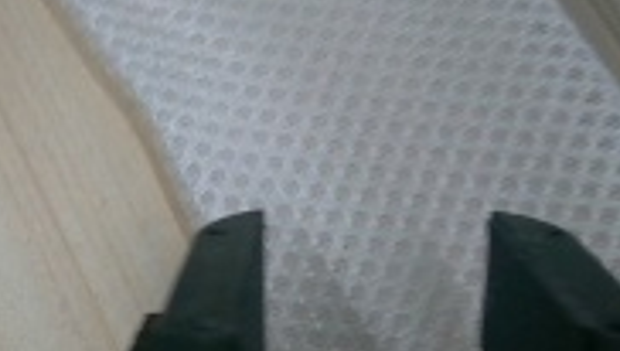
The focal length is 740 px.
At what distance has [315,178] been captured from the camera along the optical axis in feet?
0.414

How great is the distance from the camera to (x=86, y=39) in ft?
0.446

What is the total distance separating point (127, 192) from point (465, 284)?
2.33 inches

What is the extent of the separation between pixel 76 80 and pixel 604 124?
0.305ft

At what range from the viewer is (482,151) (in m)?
0.128

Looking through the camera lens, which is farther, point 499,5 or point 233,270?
point 499,5

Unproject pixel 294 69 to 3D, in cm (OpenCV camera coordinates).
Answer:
(-0.3, -1.8, 13.3)

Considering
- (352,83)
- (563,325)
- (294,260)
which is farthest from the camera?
(352,83)

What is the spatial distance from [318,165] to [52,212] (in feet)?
0.153

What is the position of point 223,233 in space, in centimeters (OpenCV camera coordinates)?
(-1.1, 0.7, 9.1)

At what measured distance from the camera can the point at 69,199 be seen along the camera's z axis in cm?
12.8

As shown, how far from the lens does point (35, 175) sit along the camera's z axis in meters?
0.130

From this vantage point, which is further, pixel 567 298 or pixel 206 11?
pixel 206 11

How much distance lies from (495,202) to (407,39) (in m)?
0.034

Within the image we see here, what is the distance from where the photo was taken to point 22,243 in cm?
12.7

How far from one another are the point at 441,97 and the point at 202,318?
74mm

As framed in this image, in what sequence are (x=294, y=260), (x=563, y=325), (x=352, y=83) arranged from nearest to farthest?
(x=563, y=325), (x=294, y=260), (x=352, y=83)

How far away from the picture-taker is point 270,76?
0.435ft

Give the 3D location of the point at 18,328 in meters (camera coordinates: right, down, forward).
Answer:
(-0.049, 0.026, 0.123)

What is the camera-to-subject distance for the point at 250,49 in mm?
134

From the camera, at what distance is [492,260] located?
0.093 metres

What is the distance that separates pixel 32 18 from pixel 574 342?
111 mm
